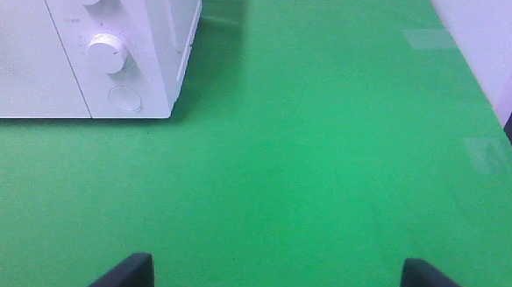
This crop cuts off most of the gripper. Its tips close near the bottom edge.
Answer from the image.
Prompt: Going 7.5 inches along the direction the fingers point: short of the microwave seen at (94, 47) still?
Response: Yes

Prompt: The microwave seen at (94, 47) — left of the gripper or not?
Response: Yes

